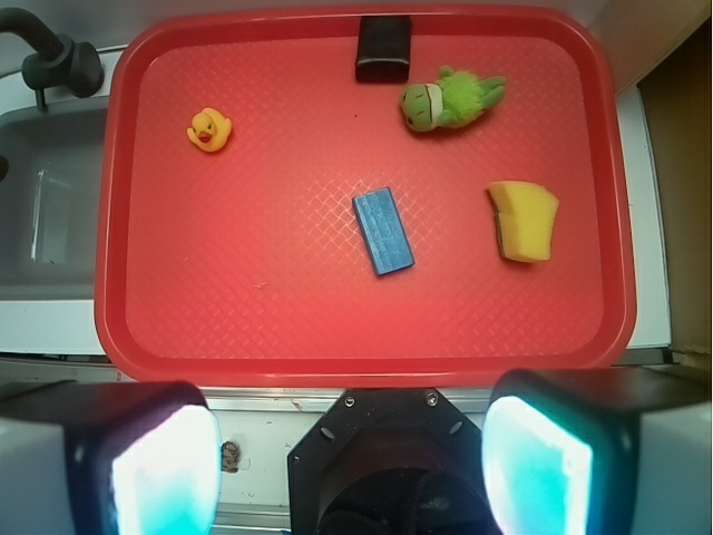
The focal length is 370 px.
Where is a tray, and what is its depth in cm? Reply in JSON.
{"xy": [256, 324], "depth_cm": 28.5}
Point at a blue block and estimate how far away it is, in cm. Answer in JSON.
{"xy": [383, 230], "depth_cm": 27.3}
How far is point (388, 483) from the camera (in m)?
0.189
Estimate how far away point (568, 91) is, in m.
0.291
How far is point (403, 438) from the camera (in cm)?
23.0
